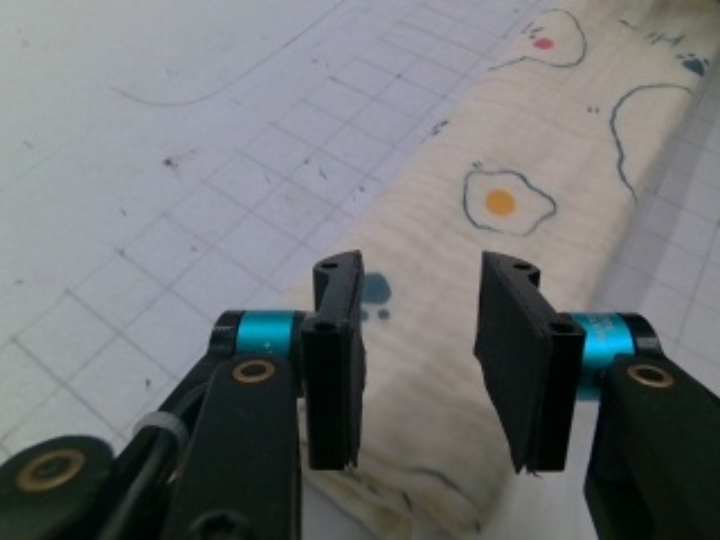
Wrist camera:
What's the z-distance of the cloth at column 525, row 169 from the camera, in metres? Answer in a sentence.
The estimated depth of the cloth at column 525, row 169 from the camera is 0.166 m.

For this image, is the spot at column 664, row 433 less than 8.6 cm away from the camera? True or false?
True

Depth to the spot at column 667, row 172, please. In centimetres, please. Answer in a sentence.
The spot at column 667, row 172 has a depth from the camera of 19.3 cm.

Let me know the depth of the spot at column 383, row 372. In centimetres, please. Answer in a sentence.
The camera sees the spot at column 383, row 372 at a depth of 13.0 cm.

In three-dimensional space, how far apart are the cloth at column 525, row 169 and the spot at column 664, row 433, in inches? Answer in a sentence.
The actual distance between the cloth at column 525, row 169 and the spot at column 664, row 433 is close to 4.9 in.

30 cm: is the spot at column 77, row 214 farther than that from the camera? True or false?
False

